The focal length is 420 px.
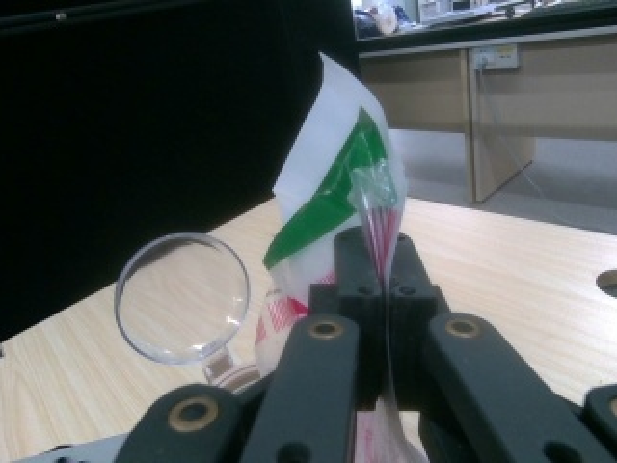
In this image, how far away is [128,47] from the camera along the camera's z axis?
3.465 ft

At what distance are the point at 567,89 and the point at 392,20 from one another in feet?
2.860

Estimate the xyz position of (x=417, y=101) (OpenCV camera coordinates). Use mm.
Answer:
(477, -568, 1806)

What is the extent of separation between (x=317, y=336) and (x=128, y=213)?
113.7 cm

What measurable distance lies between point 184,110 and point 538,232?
0.964m

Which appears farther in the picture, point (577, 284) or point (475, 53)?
point (475, 53)

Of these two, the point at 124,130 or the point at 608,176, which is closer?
the point at 124,130

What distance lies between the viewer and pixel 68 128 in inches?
39.14

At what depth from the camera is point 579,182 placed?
177.0cm

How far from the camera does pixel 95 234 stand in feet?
3.486

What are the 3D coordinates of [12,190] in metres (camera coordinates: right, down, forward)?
(-0.647, -0.091, 0.945)

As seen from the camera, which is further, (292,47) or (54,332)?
(292,47)

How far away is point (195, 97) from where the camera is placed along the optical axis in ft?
3.824

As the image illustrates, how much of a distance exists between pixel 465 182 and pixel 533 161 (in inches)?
15.52

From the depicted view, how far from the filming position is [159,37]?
3.588 feet

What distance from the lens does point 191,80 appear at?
1.152 m

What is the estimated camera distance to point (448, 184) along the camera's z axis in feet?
6.570

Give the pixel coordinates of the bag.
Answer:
(346, 184)
